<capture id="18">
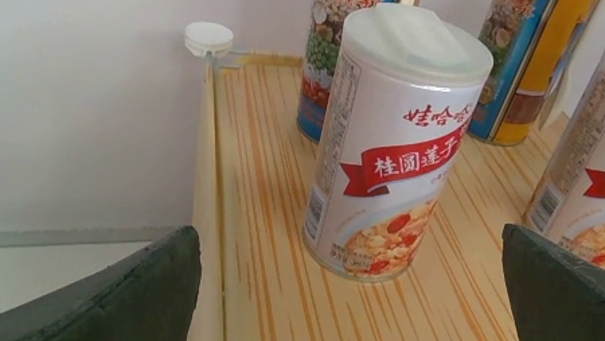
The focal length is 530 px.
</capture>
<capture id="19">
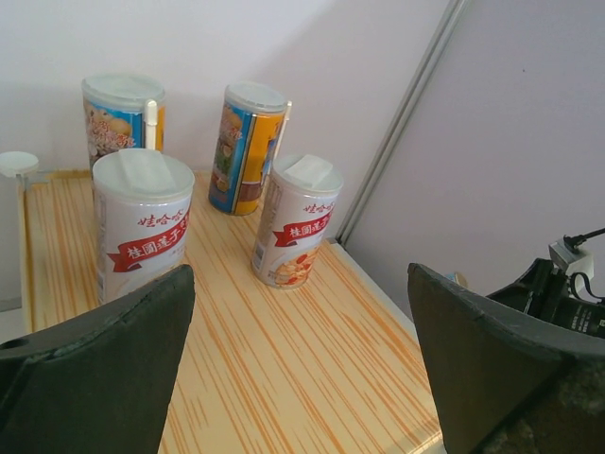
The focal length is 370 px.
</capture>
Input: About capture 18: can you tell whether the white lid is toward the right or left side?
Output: right
